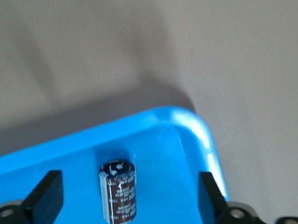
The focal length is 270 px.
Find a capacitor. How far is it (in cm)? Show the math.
Location: (119, 192)
Endpoints: (101, 192), (135, 192)
Size in pixels = 135 − 101 = 34 px
Actual size ≈ 2.8 cm
Distance = focal length × actual size / size in pixels = 270 × 2.8 / 34 = 22.2 cm
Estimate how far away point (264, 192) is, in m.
0.257
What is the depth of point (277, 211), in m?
0.263
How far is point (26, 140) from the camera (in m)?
0.233
